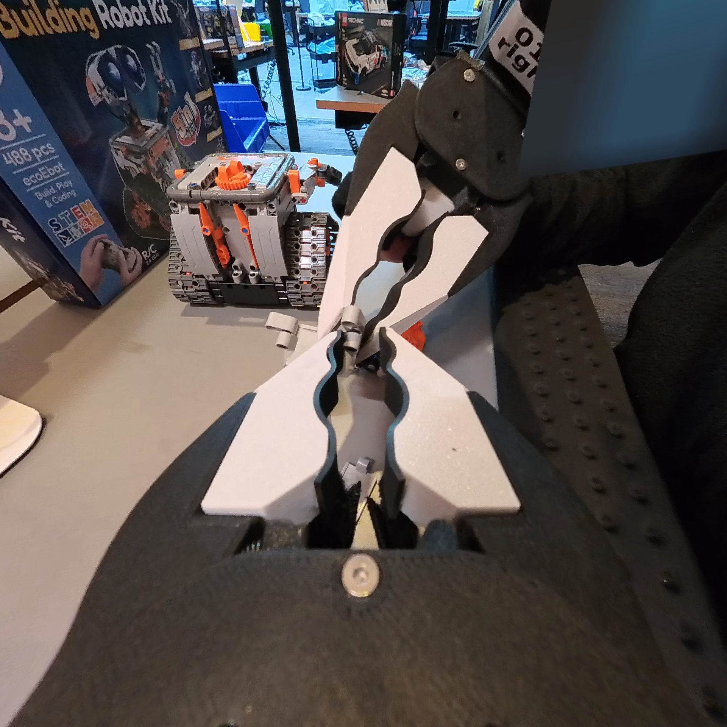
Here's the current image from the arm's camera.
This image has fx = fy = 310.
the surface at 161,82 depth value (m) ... 0.337
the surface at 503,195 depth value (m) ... 0.157
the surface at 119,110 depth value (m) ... 0.300
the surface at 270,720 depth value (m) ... 0.036
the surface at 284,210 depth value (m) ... 0.266
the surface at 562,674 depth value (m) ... 0.040
